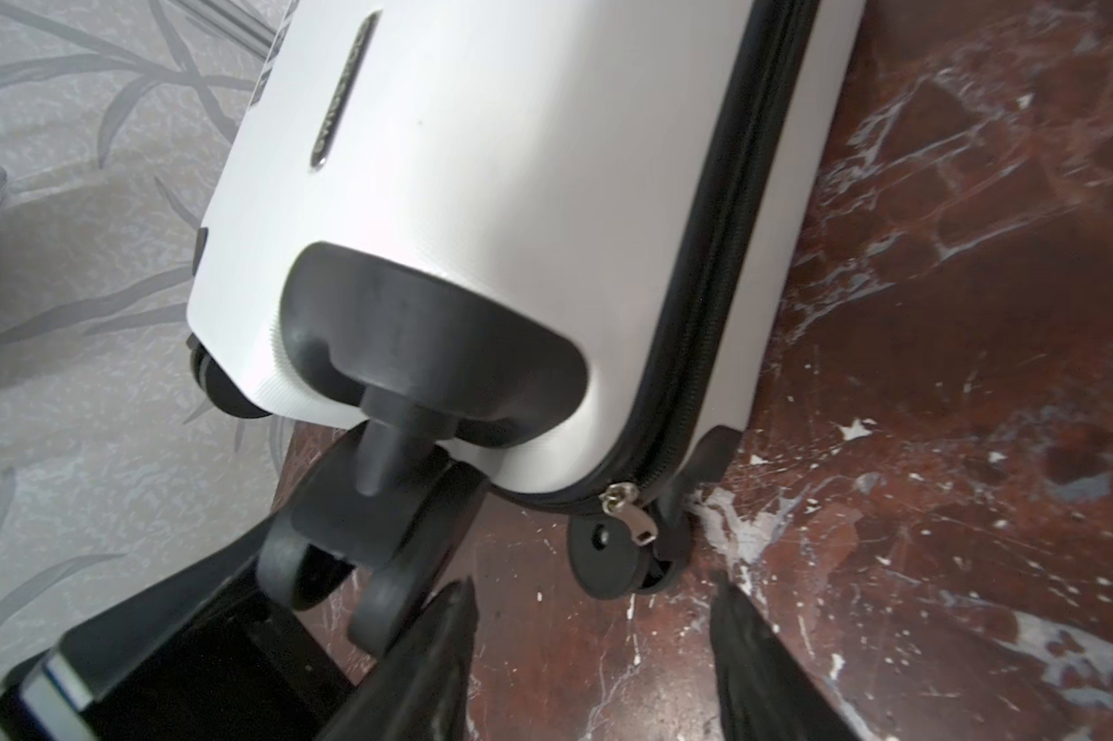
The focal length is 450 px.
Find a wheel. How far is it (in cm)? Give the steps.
Pixel: (298, 573)
Edges: (264, 541), (327, 595)
Size in the image = √((327 − 264)² + (595 − 541)²) = 83 px
Physical size ≈ 2.3 cm
Distance from the camera = focal length × physical size ÷ size in the image = 450 × 2.3 ÷ 83 = 12.5 cm
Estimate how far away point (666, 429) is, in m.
0.168
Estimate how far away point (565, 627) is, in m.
0.295
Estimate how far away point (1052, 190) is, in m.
0.199
